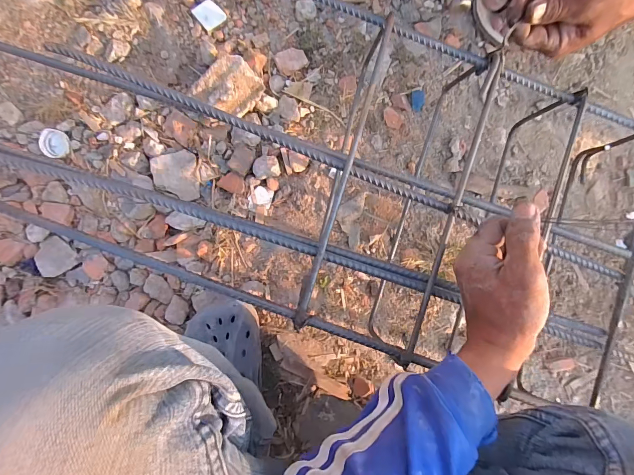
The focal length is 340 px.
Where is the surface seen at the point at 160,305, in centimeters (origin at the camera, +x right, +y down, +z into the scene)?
(-23.0, 10.0, 51.7)

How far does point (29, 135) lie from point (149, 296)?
0.914ft

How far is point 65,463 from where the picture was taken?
12.8cm

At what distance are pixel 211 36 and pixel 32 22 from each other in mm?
240

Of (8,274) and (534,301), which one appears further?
(8,274)

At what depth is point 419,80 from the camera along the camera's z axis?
1.665 ft

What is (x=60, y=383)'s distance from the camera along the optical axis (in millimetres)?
138

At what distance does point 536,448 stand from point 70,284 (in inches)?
23.35

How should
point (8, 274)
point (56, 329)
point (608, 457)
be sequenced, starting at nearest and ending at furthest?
point (56, 329), point (608, 457), point (8, 274)

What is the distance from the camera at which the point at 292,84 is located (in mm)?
497

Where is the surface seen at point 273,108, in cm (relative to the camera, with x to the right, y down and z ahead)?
(-6.2, -18.9, 49.3)

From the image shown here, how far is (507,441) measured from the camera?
30.0cm

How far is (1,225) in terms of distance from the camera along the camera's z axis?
19.11 inches

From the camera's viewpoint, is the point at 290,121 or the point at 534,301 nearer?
the point at 534,301

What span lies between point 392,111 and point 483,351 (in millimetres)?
377

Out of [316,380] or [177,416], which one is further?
[316,380]

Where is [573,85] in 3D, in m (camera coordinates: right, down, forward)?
(0.417, -0.247, 0.524)

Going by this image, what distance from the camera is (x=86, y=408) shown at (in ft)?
0.448

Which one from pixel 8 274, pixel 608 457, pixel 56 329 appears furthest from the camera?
pixel 8 274

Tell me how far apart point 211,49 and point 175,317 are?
15.08 inches

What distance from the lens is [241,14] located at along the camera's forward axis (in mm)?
491

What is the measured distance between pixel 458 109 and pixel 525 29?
7.31 inches

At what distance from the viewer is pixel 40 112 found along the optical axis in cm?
48.7
